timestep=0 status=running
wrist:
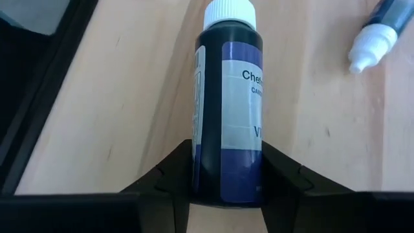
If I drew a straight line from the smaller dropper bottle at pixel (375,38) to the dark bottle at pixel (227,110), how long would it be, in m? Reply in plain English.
Somewhere around 0.089 m.
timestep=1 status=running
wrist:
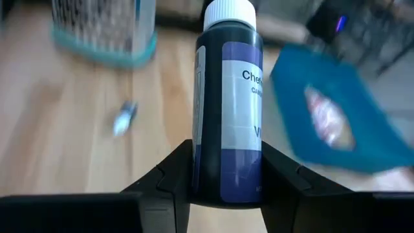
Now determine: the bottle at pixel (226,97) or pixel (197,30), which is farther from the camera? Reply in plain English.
It would be pixel (197,30).
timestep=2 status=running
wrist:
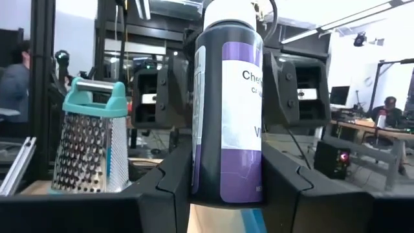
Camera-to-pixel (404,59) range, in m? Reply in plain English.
3.461 m, roughly.
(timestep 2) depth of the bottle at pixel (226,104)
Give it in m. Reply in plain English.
I'd estimate 0.082 m.
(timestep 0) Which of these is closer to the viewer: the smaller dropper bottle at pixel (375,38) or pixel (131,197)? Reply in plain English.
Pixel (131,197) is the nearer one.
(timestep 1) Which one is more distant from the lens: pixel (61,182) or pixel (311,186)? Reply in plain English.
Pixel (61,182) is further away.
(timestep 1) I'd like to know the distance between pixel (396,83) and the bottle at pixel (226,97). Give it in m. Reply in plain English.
~3.785 m
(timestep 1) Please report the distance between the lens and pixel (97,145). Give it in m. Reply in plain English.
It's roughly 0.248 m from the lens.
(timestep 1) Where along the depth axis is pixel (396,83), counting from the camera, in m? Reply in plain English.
That's 2.818 m.
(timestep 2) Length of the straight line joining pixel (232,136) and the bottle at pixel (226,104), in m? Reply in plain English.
~0.013 m
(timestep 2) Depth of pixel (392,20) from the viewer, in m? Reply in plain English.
The depth is 3.665 m.
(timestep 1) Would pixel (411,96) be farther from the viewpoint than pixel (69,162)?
Yes
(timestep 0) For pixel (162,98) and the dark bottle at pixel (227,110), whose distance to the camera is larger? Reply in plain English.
Probably pixel (162,98).
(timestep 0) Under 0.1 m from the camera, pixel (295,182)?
Yes
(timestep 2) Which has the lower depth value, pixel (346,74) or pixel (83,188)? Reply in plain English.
Pixel (83,188) is nearer the lens.
